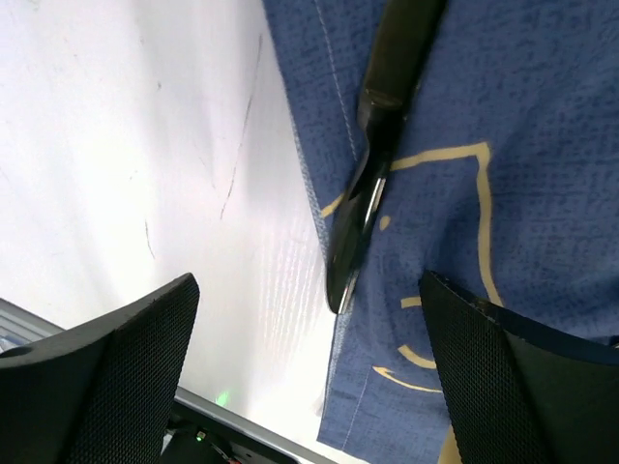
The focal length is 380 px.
What distance is the spot at pixel (294,14) from the camera at in centimeters? Round it. 13
Of the spot at pixel (201,209) and the spot at pixel (551,293), which sits deeper in the scene? spot at pixel (201,209)
Which sits closer to the camera, the spot at pixel (490,166) or the spot at pixel (2,255), in this frame? spot at pixel (490,166)
Compute the norm of the vector from the spot at pixel (2,255) to the spot at pixel (490,166). (Unit: centimeters) Round it. 40
